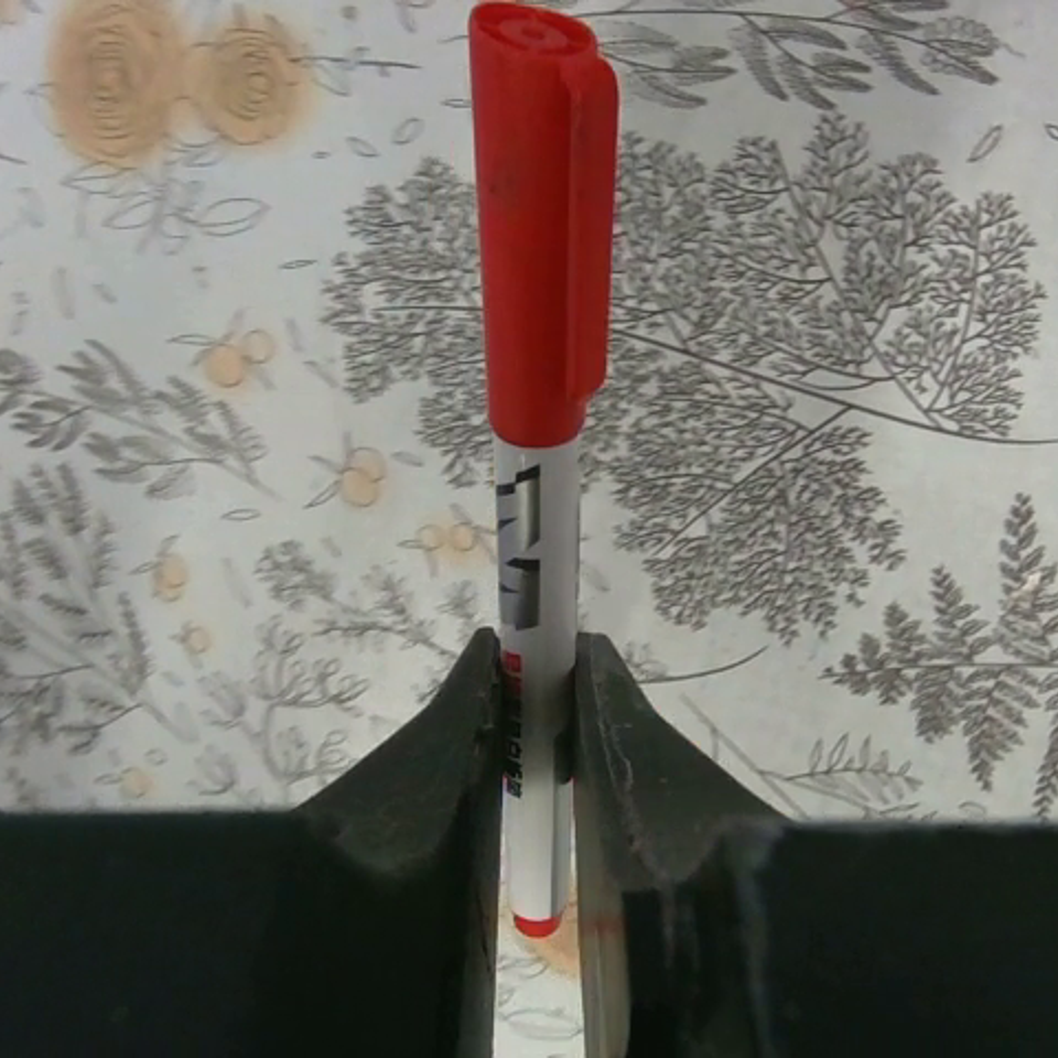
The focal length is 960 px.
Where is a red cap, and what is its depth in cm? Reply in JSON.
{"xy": [545, 93], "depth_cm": 8.3}
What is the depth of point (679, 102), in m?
0.194
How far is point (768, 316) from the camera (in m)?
0.195
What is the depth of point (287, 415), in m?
0.239
